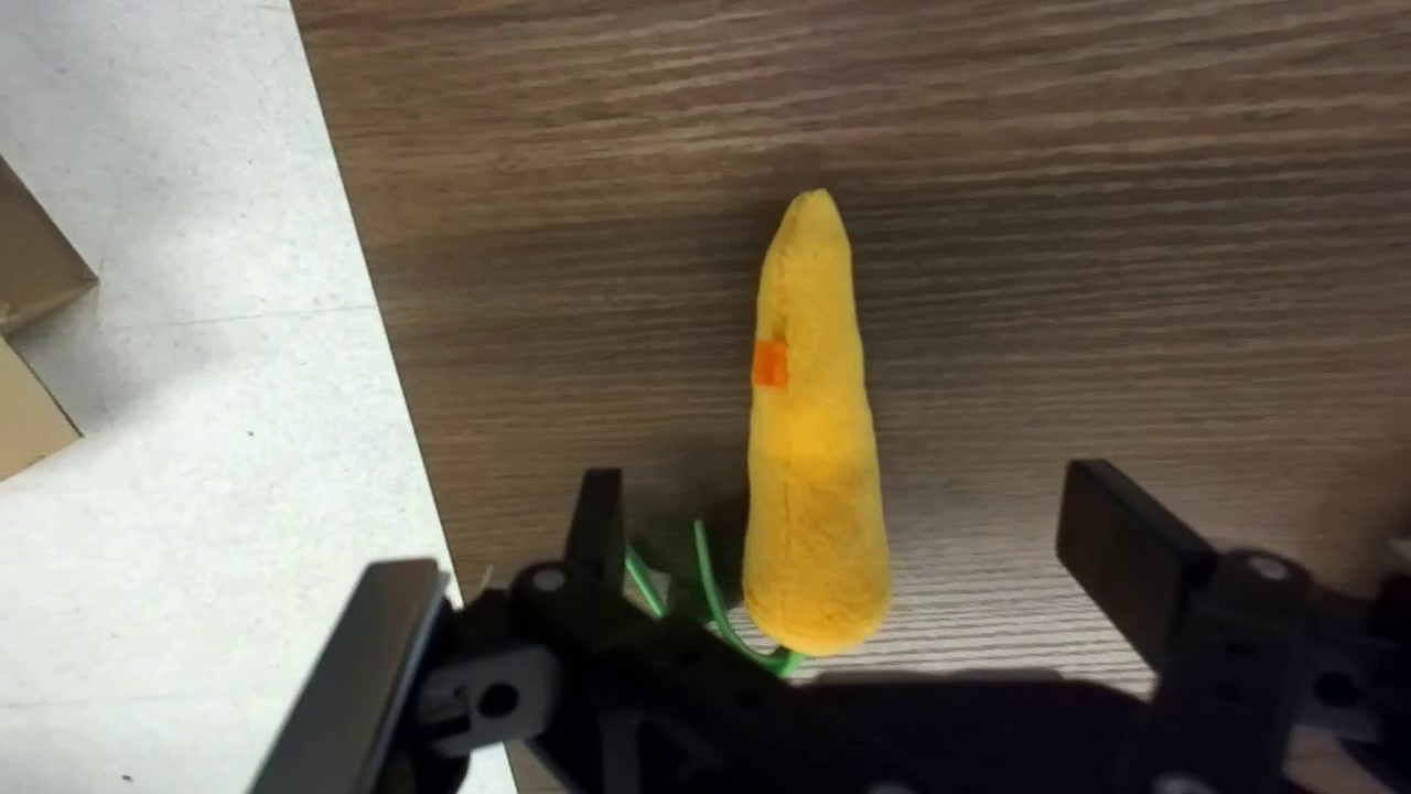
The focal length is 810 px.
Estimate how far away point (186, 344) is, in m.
1.044
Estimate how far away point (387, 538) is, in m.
1.137
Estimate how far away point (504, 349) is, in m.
0.219
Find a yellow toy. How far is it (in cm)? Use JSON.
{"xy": [817, 462], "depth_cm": 17.1}
